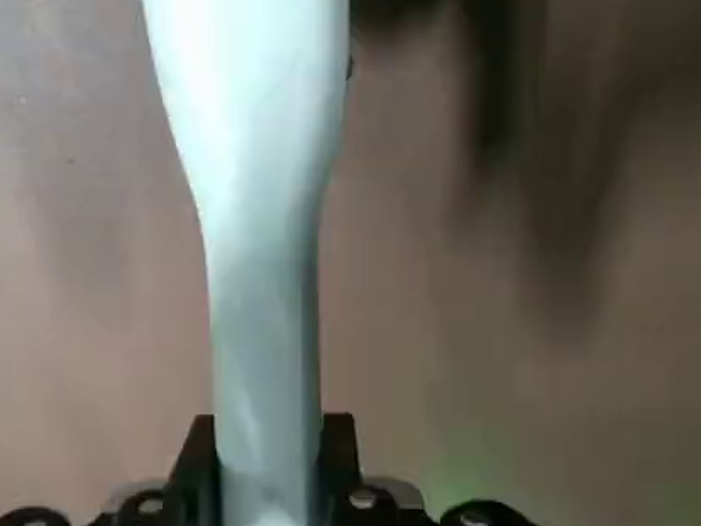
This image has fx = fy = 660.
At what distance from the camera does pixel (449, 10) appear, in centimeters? Approximately 19 centimeters.
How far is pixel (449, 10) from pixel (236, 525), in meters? Looks like 0.15 meters.
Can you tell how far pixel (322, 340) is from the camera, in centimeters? It's about 26 centimeters away.
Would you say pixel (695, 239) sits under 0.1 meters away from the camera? no
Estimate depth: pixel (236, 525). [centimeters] Roughly 13 centimeters.
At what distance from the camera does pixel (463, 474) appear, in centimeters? Estimated at 31 centimeters.
